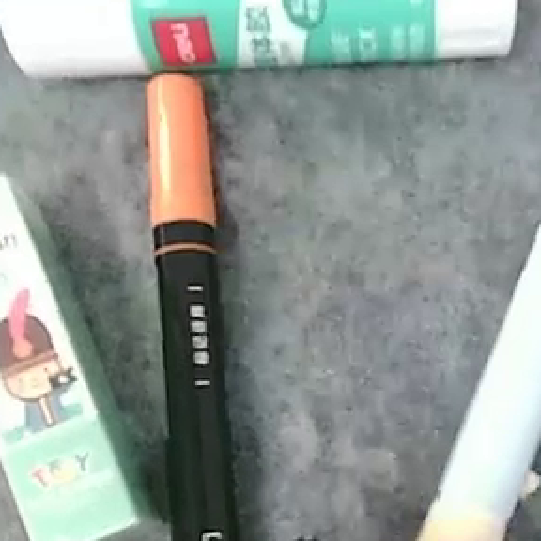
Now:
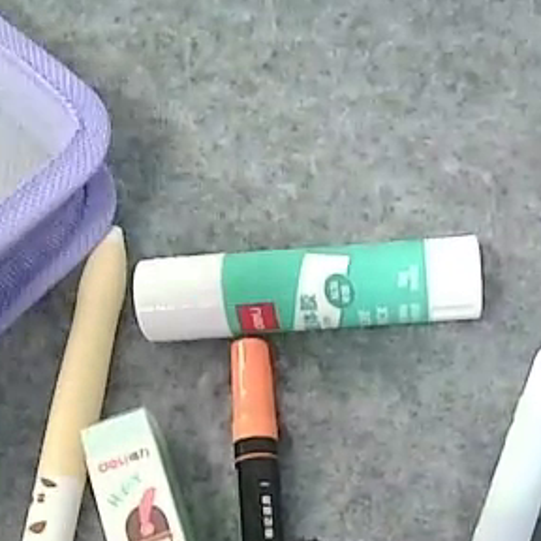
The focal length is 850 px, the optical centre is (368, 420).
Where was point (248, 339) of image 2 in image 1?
[171, 76]
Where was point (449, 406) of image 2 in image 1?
[459, 186]
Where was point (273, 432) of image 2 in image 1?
[208, 216]
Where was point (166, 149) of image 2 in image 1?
out of view
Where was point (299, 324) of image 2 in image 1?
[245, 54]
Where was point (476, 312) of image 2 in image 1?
[503, 46]
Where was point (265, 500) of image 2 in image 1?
[196, 312]
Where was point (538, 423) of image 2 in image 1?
out of view
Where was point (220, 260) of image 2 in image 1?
out of view
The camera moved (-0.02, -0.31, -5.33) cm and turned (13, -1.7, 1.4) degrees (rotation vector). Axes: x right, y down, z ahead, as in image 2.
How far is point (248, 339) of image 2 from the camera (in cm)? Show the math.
Match in image 1: (171, 76)
Lens distortion: small
Corrected for the turn = (171, 76) rotated by (-13, 1.7, -1.4) degrees = (203, 290)
Disparity in y = 290 - 339 = -49 px
Pixels from centre = 290 - 420 = -130 px
Depth = (focal length × move down - pixels from centre × move ahead) / disparity = (850 × (-0.31) - (-130) × (-5.33)) / (-49) = (-263.5 - 692.9) / (-49) = -956.4 / (-49) = 19.5 cm
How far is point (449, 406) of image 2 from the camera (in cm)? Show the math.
Match in image 1: (459, 186)
Lens distortion: small
Corrected for the turn = (459, 186) rotated by (-13, 1.7, -1.4) degrees = (478, 382)
Disparity in x = 478 - 449 = 29 px
Pixels from centre = 478 - 368 = 110 px
Depth = (focal length × move right - pixels from centre × move ahead) / disparity = (850 × (-0.02) - 110 × (-5.33)) / 29 = (-17 - (-586.3)) / 29 = 569.3 / 29 = 19.6 cm
